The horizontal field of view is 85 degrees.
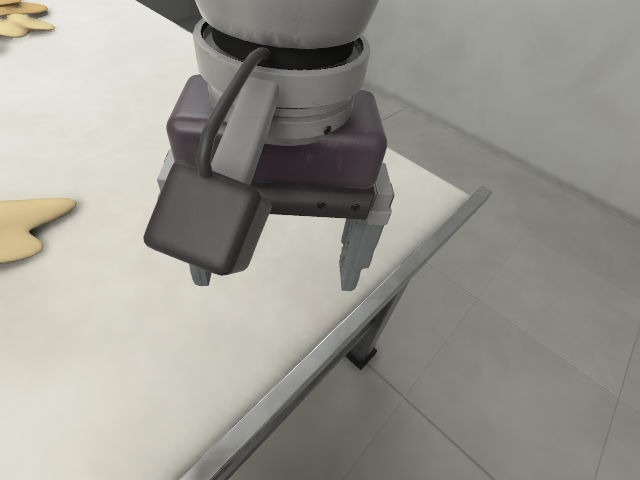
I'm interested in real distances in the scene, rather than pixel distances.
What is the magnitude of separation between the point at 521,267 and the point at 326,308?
5.065ft

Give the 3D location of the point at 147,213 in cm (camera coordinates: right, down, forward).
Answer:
(-30.5, -4.7, 61.1)

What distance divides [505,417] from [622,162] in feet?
5.479

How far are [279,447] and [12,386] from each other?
34.20 inches

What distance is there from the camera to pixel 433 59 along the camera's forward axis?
2.391 meters

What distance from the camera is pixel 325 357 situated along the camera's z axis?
451mm

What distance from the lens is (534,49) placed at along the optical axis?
1978 millimetres

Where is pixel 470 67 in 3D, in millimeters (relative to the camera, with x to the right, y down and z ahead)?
(981, -1124, 2256)

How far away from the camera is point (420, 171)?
785 millimetres

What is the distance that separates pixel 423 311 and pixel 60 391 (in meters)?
1.314

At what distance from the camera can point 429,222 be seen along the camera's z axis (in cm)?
67.8

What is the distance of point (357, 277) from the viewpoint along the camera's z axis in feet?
0.796

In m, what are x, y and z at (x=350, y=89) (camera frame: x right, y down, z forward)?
(0.012, -0.057, 0.132)

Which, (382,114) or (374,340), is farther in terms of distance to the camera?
(382,114)

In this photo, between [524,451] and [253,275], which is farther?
[524,451]

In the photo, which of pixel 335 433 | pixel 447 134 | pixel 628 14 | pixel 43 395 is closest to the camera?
pixel 43 395

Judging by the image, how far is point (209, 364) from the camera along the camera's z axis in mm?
453

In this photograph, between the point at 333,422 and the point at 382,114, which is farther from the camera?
the point at 382,114

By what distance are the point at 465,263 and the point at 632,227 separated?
1174mm

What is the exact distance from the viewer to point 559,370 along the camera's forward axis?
1.374m

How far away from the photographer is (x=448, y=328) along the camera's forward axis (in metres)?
1.442

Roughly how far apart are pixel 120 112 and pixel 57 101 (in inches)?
5.88

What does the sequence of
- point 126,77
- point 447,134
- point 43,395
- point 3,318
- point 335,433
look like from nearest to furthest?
point 43,395
point 3,318
point 126,77
point 335,433
point 447,134
